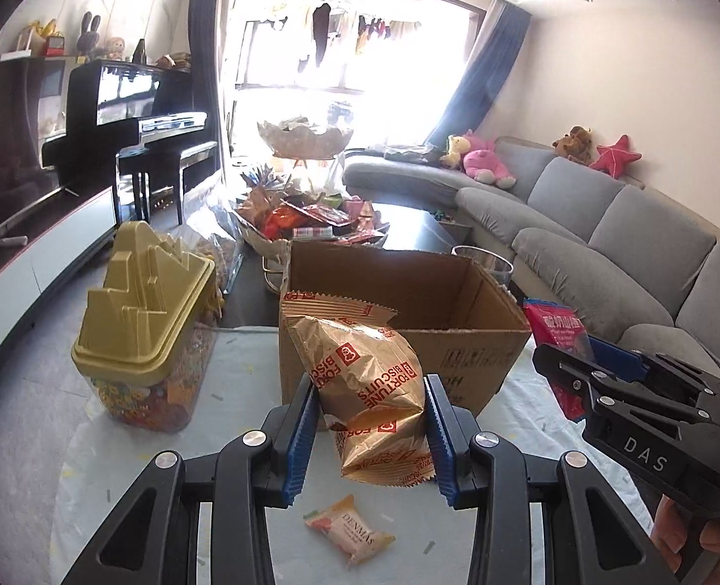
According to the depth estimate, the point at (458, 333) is 0.24 meters from the camera.
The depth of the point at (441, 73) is 2.81 meters.
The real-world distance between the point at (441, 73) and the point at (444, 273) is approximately 3.61 meters.
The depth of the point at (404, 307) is 0.40 meters.
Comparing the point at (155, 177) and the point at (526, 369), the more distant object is the point at (155, 177).
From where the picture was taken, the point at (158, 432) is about 0.25 meters away.
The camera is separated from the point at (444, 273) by 0.37 meters.
